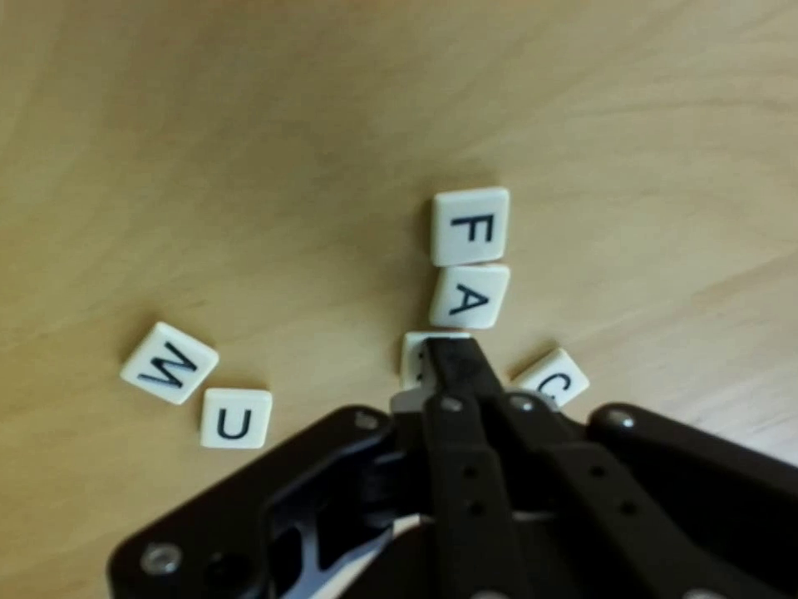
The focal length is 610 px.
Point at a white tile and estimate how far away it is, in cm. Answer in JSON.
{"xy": [172, 360], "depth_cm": 15.4}
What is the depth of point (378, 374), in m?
0.18
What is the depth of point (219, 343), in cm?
16.0
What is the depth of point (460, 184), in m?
0.15
